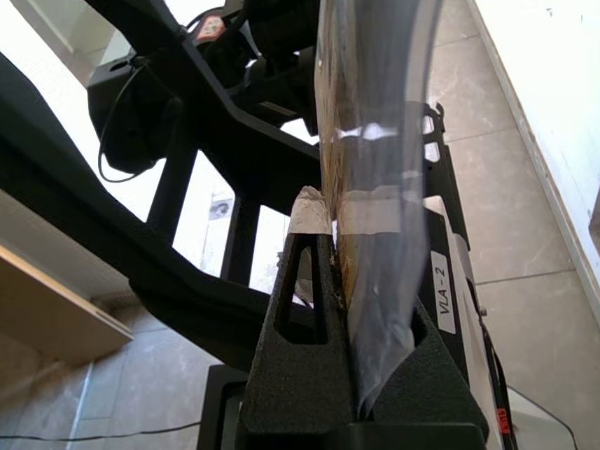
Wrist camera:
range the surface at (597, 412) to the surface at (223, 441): 108.4 cm
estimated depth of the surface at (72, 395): 168.8 cm
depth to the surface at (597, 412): 112.4 cm
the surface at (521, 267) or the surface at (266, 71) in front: the surface at (266, 71)
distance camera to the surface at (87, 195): 10.8 cm
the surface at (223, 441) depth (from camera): 45.2 cm
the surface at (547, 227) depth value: 145.2 cm
